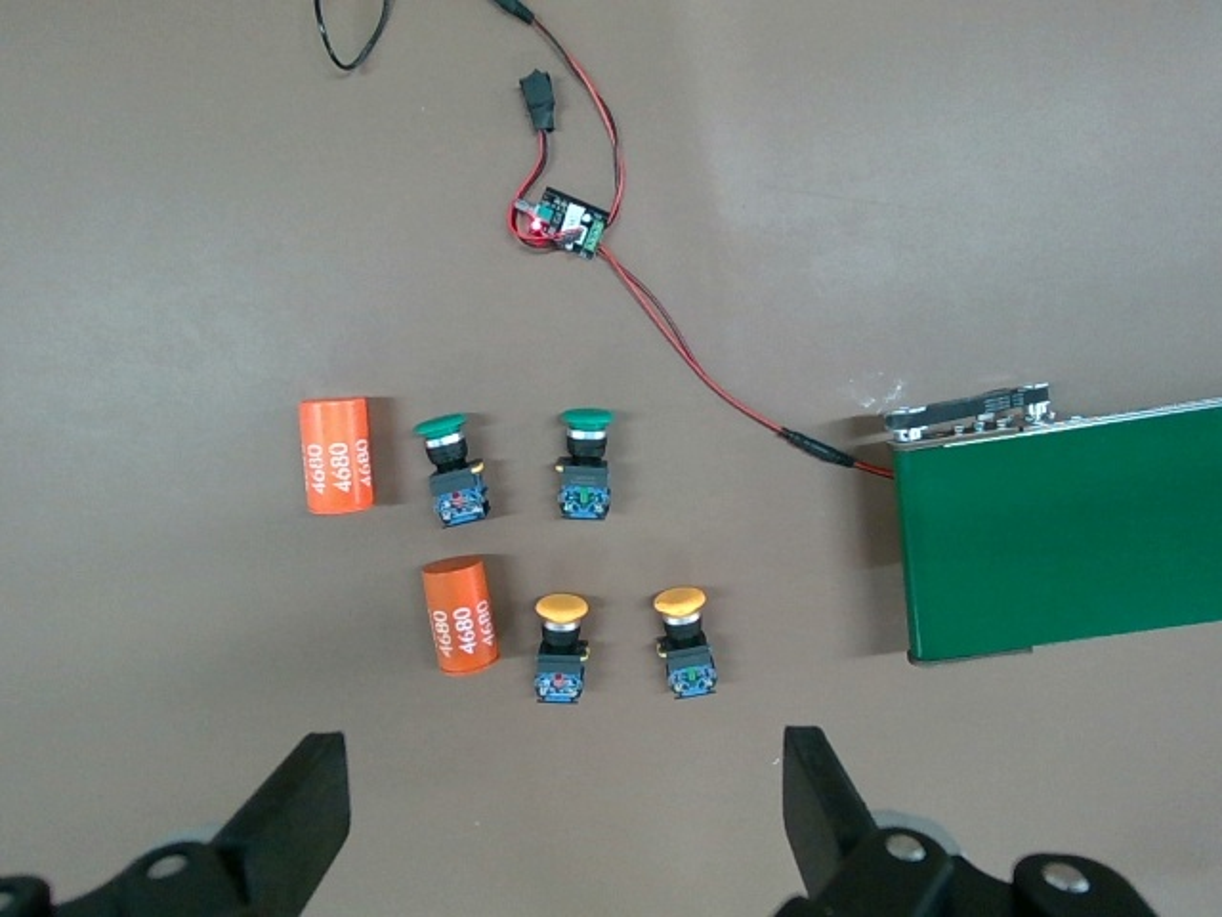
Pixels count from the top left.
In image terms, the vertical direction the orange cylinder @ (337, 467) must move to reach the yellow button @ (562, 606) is down.
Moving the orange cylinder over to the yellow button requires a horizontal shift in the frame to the right.
